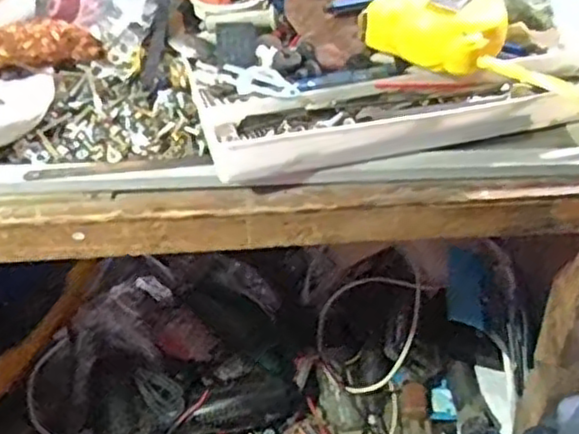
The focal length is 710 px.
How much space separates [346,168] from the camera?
420 mm

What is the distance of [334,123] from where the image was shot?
0.41 metres

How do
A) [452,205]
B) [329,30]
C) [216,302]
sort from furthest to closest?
[216,302]
[329,30]
[452,205]

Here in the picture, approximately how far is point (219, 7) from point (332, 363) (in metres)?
0.41

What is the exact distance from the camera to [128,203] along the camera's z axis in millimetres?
420

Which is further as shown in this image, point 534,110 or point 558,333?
point 558,333

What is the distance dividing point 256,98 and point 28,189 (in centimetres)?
14.3

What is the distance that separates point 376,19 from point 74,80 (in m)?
0.20

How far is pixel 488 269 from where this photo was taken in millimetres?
666

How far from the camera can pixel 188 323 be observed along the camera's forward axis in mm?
761

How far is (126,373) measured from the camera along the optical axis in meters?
0.73

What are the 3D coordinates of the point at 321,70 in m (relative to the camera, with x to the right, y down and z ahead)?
(0.021, -0.095, 0.451)

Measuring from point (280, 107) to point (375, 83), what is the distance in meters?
0.06

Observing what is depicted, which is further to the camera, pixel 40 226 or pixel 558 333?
pixel 558 333

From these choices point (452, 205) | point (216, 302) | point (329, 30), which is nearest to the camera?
point (452, 205)

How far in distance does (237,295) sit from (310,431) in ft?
0.52

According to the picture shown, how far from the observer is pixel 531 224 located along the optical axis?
42.4cm

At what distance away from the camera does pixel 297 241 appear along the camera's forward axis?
431 mm

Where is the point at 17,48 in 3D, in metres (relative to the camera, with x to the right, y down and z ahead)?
(-0.170, -0.107, 0.453)

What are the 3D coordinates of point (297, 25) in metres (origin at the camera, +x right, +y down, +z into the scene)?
(0.006, -0.130, 0.472)

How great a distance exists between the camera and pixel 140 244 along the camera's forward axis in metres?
0.43

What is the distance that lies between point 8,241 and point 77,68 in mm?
125
